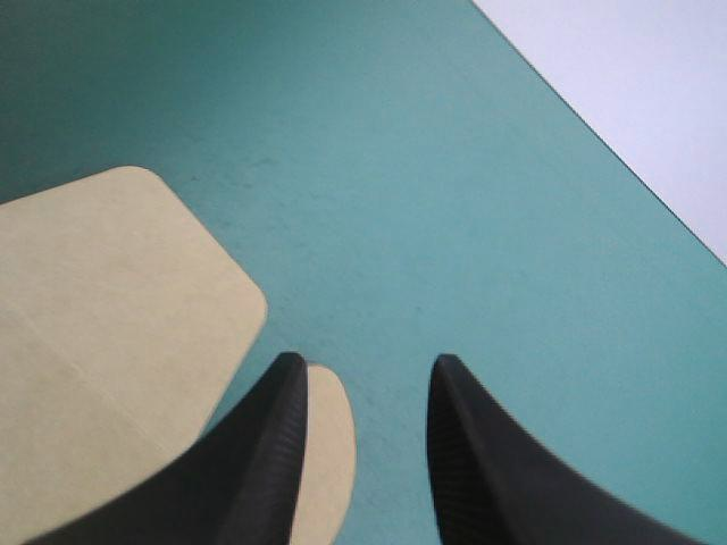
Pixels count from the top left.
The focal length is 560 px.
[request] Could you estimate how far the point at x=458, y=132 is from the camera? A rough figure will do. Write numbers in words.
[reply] forty-one centimetres
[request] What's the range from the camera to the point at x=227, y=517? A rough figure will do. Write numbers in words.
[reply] six centimetres
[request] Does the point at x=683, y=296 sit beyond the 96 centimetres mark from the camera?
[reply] nope
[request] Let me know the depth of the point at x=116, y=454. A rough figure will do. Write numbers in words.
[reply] thirty-one centimetres
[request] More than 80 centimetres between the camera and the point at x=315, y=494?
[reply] nope
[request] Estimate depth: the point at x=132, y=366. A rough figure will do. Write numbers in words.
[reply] thirty centimetres
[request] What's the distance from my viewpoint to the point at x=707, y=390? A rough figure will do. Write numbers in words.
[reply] forty-five centimetres
